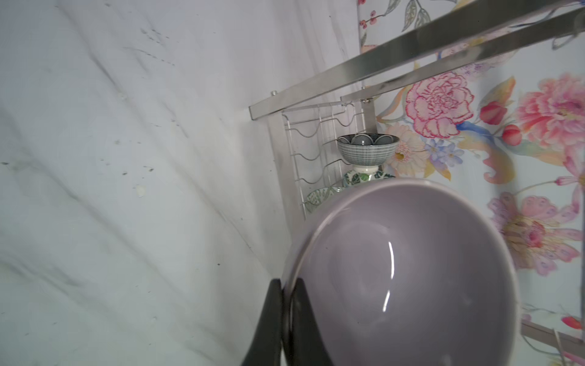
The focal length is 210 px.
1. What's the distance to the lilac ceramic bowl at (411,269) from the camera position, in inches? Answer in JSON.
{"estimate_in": 5.3}
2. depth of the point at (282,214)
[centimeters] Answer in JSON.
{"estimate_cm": 36.3}
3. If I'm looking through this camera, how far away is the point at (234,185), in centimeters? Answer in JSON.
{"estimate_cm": 30.2}
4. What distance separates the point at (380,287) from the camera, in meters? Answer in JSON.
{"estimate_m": 0.138}
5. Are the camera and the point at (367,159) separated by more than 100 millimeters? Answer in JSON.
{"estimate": true}
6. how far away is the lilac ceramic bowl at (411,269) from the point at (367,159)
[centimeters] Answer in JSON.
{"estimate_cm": 25.3}
